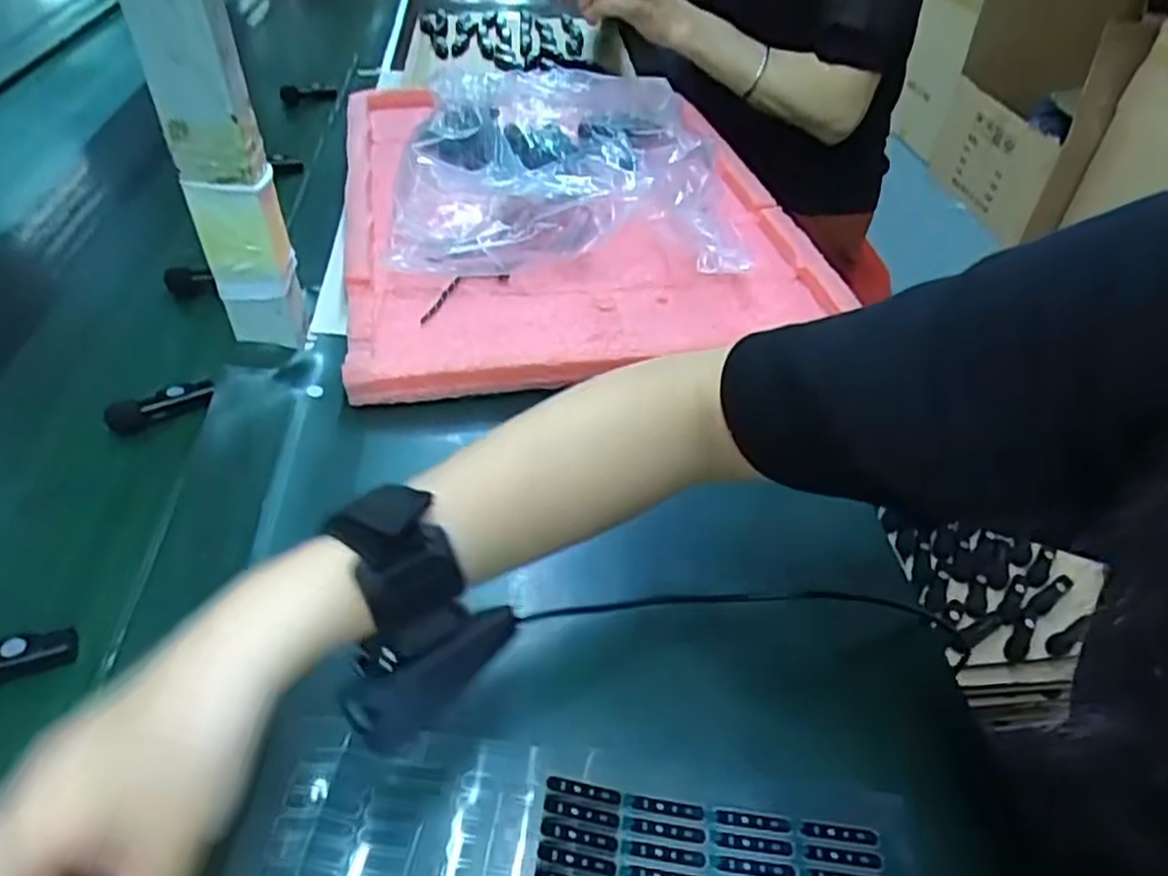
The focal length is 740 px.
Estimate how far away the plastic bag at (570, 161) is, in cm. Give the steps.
Edges: (388, 259), (752, 259)
Physical size ≈ 32.0 cm
Size in pixels = 752 − 388 = 364 px
Depth = focal length × physical size / size in pixels = 740 × 32.0 / 364 = 65.1 cm
